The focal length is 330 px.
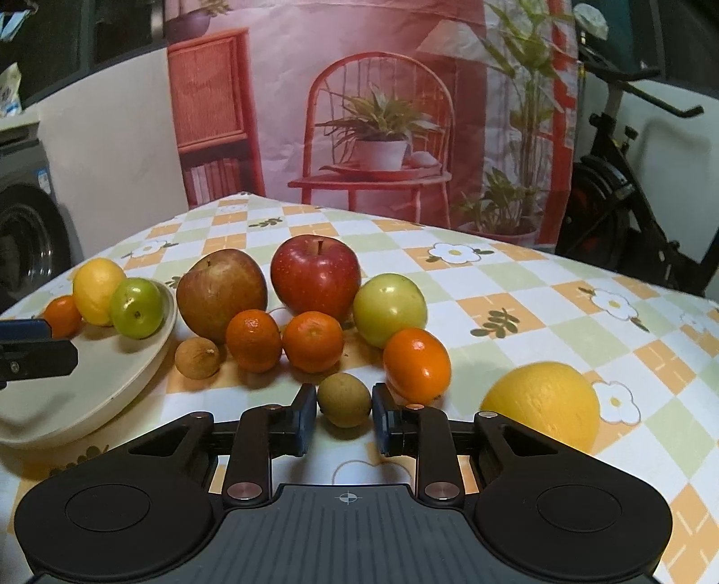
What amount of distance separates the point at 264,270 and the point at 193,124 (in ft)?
2.147

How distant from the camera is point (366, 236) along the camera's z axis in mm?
411

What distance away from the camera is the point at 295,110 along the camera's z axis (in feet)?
2.466

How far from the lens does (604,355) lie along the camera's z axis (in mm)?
204

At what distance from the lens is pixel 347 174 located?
34.74 inches

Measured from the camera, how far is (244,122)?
74.0 cm

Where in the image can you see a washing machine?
[27,225]

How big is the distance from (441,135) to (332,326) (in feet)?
2.915

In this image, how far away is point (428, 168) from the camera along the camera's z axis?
35.74 inches

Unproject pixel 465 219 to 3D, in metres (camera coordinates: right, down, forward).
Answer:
(0.398, -0.312, 1.022)

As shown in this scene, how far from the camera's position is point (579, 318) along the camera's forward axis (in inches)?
9.74

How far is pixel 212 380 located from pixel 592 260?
137.5 centimetres

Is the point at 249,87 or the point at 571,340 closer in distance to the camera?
the point at 571,340

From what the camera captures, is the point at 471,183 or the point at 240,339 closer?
the point at 240,339

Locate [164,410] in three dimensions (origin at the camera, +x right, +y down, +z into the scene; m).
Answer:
(-0.114, 0.061, 0.186)

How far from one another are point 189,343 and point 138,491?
6.35 inches

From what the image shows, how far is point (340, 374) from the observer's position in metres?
0.158

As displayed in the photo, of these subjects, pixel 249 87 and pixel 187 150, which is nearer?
pixel 249 87
